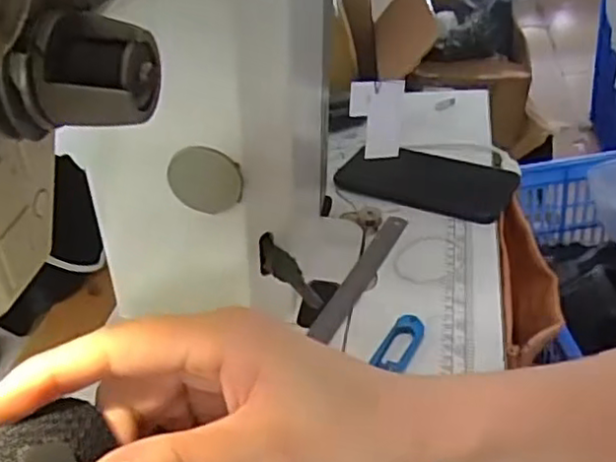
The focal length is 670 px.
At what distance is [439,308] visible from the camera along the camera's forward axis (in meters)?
0.498

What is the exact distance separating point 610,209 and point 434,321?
56.0 centimetres

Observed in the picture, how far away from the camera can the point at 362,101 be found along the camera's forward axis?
1.506 ft

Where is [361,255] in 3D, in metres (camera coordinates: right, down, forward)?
(0.045, 0.021, 0.562)

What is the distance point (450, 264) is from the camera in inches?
21.01

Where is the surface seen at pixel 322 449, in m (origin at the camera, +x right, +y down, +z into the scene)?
(0.005, 0.071, 0.217)

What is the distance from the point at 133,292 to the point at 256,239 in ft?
0.359

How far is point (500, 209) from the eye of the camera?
1.843ft

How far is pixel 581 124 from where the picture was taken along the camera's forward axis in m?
2.106

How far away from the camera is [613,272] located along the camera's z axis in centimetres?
83.9

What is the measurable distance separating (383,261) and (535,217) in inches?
20.30

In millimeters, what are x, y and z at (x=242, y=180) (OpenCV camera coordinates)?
(-39, -30, 405)

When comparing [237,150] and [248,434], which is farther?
[237,150]

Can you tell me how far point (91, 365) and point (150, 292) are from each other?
0.880ft

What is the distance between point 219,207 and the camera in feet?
1.365

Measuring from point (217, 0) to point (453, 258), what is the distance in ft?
0.983

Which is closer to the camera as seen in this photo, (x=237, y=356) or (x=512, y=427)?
(x=237, y=356)

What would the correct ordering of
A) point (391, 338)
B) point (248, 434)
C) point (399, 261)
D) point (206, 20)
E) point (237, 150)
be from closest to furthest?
point (248, 434)
point (206, 20)
point (237, 150)
point (391, 338)
point (399, 261)

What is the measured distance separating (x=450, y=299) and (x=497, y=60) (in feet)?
4.205

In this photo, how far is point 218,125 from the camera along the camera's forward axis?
381 millimetres

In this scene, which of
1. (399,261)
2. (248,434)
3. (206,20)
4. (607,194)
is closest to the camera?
(248,434)

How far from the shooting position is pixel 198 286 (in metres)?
0.466

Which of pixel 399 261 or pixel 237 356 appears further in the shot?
pixel 399 261
